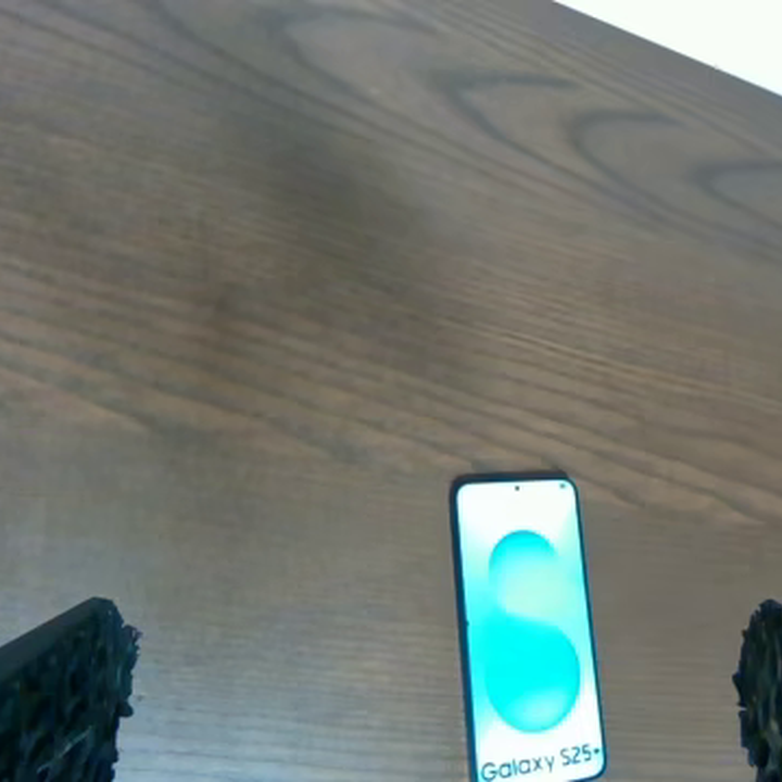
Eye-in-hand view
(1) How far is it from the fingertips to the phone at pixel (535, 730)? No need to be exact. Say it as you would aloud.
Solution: Thirty centimetres
